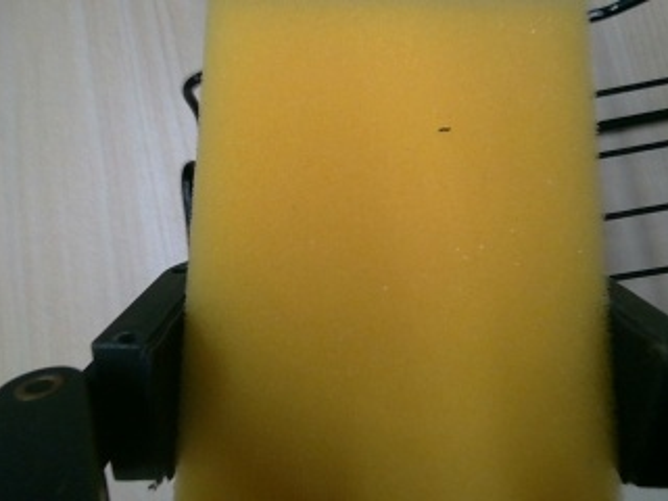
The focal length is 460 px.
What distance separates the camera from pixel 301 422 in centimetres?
6.1

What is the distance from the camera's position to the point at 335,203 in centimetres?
6.3

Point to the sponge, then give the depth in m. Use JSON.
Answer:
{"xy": [393, 251], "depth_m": 0.062}

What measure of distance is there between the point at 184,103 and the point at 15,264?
0.096 meters

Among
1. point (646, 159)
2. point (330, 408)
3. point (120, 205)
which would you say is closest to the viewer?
point (330, 408)

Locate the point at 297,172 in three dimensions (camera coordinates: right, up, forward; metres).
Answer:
(-0.005, 0.011, 0.064)

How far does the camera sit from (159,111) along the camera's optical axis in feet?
0.602

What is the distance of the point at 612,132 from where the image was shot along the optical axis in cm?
16.3

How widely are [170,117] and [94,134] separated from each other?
0.033 meters

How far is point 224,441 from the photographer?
0.063 metres

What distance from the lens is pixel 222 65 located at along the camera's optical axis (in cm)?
6.9

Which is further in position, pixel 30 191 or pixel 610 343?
pixel 30 191

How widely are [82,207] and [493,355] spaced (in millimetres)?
177

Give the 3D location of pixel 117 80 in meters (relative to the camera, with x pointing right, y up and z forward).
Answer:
(-0.090, 0.071, 0.187)

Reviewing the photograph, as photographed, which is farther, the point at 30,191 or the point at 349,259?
the point at 30,191

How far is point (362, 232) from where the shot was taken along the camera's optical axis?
0.205 ft

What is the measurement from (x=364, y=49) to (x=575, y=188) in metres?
0.037

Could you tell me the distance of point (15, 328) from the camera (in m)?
0.181
